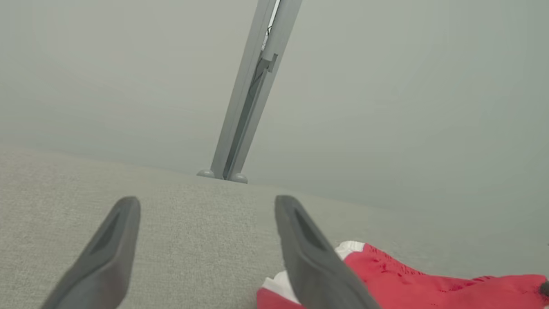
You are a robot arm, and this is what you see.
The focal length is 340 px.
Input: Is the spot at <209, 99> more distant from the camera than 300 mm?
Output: yes
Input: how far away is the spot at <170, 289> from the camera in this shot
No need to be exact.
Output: around 236 mm
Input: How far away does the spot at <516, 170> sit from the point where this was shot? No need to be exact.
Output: around 937 mm
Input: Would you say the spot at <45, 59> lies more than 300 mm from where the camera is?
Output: yes
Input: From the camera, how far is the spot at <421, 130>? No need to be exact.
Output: around 821 mm
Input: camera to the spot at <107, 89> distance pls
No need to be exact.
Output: around 599 mm
